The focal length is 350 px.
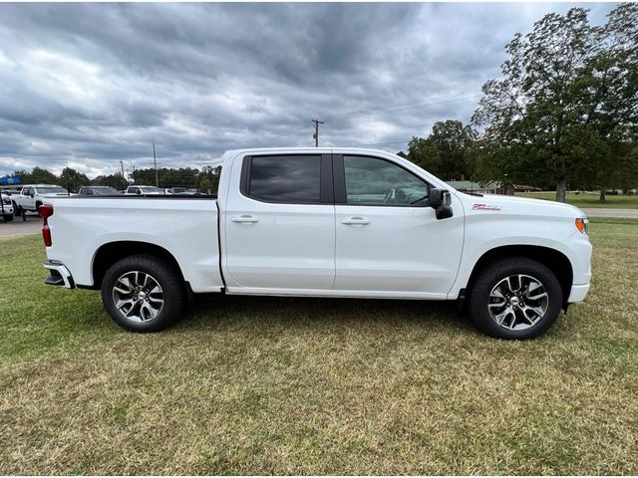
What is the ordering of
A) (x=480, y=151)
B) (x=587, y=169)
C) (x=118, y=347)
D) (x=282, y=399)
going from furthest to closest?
(x=480, y=151) > (x=587, y=169) > (x=118, y=347) > (x=282, y=399)

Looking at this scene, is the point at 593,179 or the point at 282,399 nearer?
the point at 282,399

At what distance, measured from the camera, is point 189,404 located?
7.95 ft

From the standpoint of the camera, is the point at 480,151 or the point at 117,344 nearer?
the point at 117,344

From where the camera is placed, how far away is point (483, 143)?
77.1 ft

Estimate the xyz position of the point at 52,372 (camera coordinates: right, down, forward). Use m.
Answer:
(-2.15, 1.08, 2.81)

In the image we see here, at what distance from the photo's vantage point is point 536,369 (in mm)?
2803

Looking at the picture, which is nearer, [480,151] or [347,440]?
[347,440]

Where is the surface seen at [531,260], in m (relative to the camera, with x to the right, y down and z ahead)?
(1.98, 0.20, 3.24)

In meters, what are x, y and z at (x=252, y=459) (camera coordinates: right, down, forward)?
(-0.37, 1.25, 1.96)

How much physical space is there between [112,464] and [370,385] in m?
1.70

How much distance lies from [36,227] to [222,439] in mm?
17235

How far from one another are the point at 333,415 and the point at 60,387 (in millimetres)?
2061

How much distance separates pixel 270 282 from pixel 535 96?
23.5 m

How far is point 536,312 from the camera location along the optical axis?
329 cm

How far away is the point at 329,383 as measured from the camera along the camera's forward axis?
105 inches

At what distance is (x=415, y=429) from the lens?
2.18m

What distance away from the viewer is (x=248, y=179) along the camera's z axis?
135 inches

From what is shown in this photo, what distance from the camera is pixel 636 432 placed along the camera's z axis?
213cm

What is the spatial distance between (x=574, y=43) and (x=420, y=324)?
2426cm

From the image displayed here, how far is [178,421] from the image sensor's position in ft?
7.40

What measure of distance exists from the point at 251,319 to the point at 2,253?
25.1 ft

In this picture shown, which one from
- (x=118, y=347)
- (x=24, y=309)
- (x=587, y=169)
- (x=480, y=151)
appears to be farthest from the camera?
(x=480, y=151)
